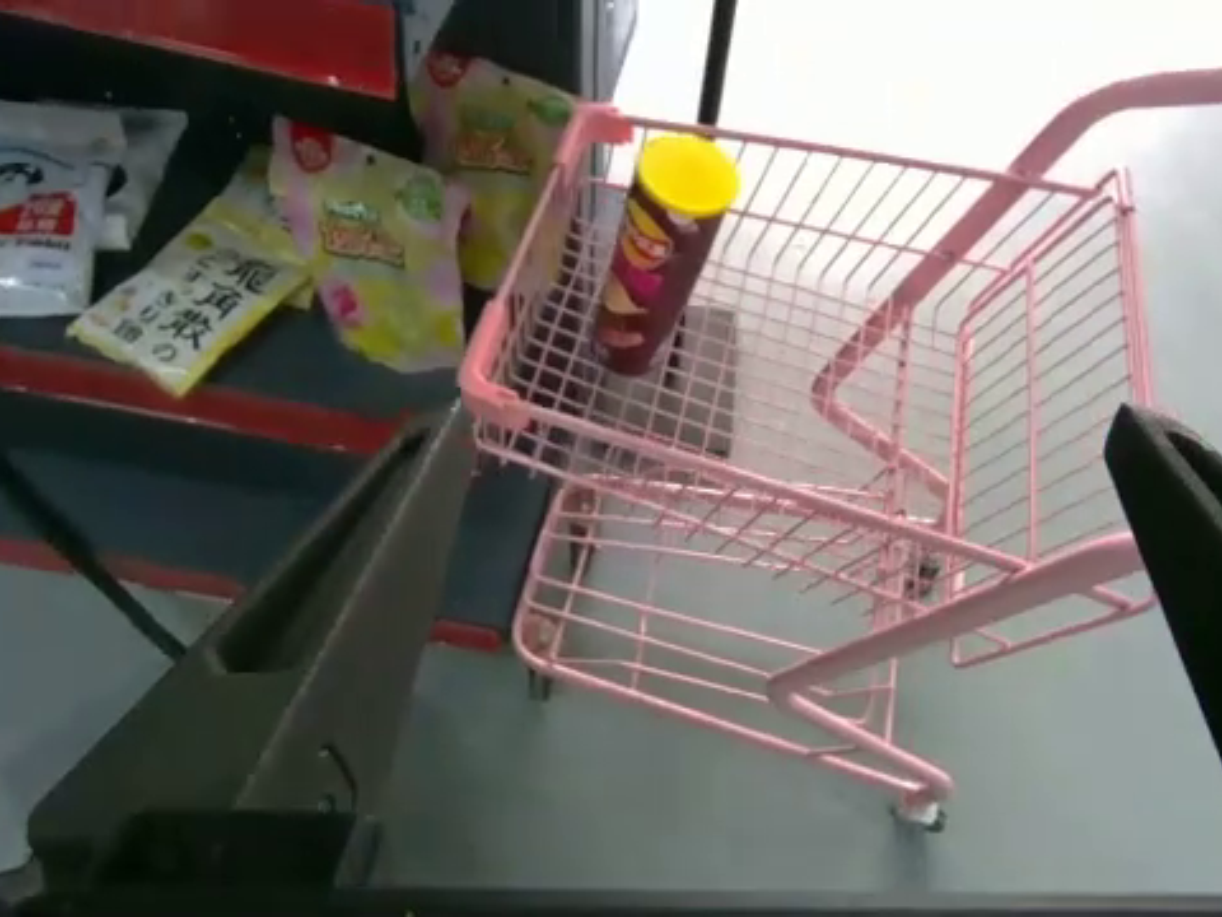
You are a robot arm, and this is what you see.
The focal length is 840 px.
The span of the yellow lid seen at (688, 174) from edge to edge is 0.065m.
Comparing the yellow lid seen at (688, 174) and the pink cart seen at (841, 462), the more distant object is the pink cart.
